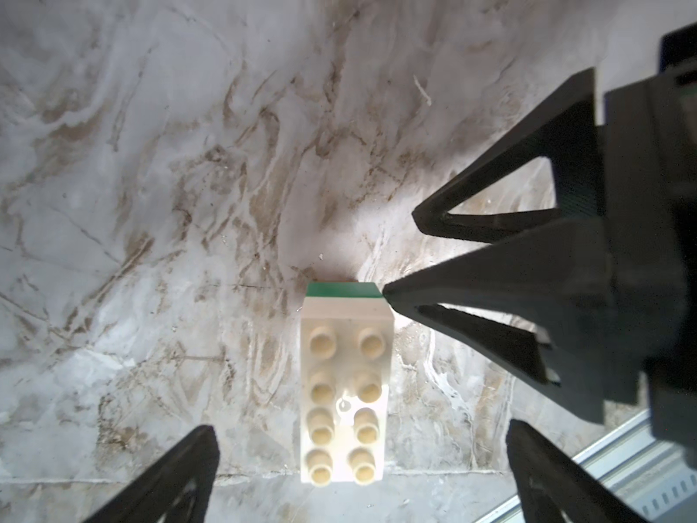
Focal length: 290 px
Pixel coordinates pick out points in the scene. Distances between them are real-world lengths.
**Distance from the spot at (405, 164) to the spot at (218, 127)?**
Approximately 110 millimetres.

**Distance from the spot at (96, 133) to the spot at (334, 134)?**
Approximately 128 millimetres.

**Distance from the spot at (329, 451) to the spot at (397, 247)?**
Approximately 121 millimetres.

**From the camera, how far is the spot at (534, 290)?**
Approximately 62 millimetres.

**Answer this for the image: the spot at (329, 451) closer to the camera than the spot at (96, 133)? Yes or no?**
Yes.

**What's the distance from my viewpoint to the spot at (218, 127)?**
Approximately 171 millimetres.

**Give me the range from the camera to the spot at (405, 164).**
Approximately 183 millimetres.

